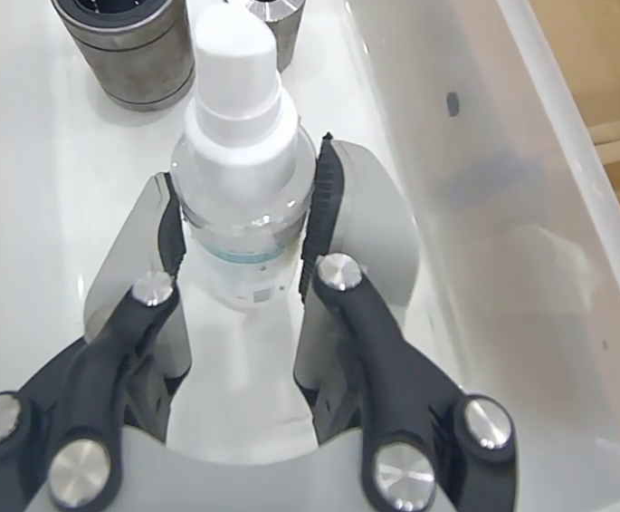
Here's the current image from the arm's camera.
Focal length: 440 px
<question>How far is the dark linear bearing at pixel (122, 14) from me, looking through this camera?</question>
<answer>approximately 14.0cm</answer>
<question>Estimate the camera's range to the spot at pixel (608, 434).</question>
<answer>approximately 14.4cm</answer>
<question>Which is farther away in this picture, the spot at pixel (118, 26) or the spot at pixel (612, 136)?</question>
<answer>the spot at pixel (612, 136)</answer>
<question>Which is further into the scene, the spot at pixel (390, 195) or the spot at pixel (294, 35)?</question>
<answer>the spot at pixel (294, 35)</answer>
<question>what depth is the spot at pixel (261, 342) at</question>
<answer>approximately 20.5cm</answer>
